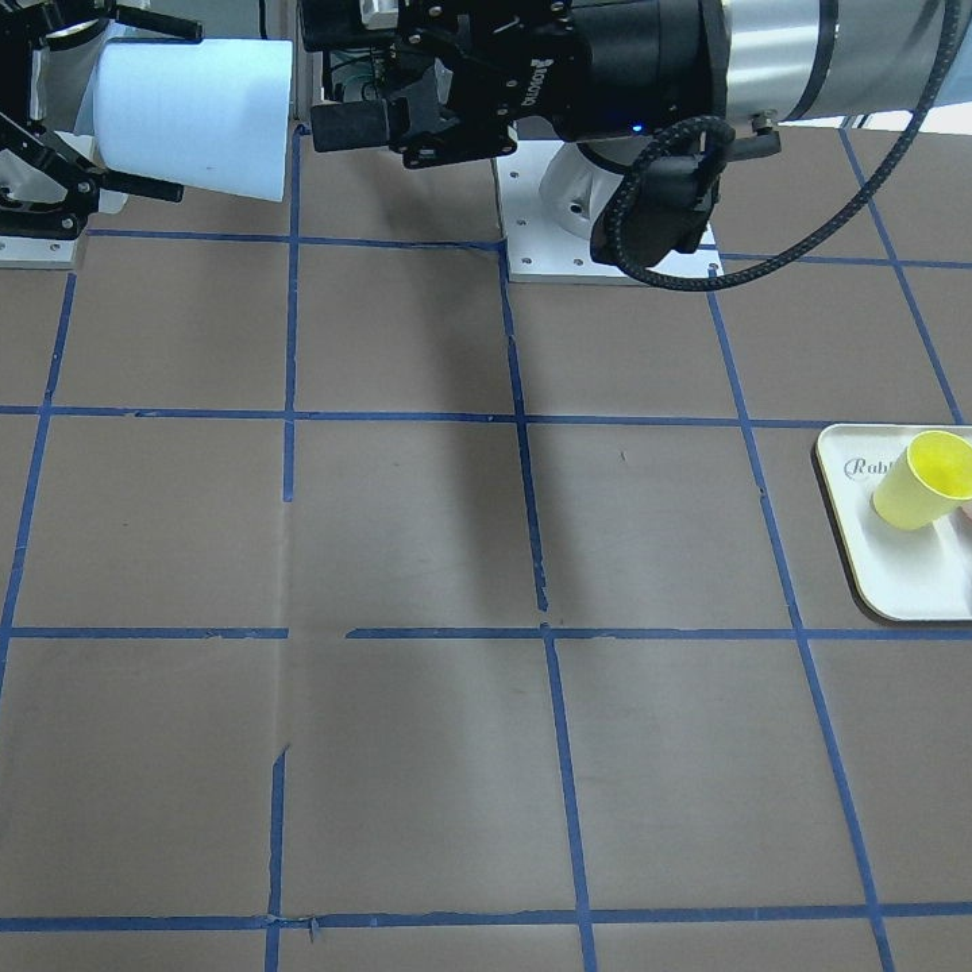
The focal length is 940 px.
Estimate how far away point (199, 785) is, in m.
0.785
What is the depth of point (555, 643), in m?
0.857
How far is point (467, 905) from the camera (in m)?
0.745
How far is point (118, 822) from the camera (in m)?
0.766
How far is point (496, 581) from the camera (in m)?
0.885
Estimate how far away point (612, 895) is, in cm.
75.2
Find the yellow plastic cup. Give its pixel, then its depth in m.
(936, 471), 0.920 m
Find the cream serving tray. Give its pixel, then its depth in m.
(929, 573), 0.907 m
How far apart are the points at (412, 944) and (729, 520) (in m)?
0.504
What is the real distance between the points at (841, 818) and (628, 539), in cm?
29.7
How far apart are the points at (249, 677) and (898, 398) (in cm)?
75.2
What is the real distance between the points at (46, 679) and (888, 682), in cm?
75.8
